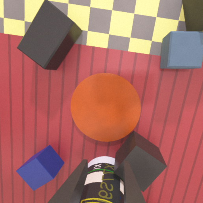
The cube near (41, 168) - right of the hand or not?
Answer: No.
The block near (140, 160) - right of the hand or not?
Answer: Yes.
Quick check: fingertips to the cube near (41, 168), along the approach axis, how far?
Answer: 3.5 cm.
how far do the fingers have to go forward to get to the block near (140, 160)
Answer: 2.4 cm.
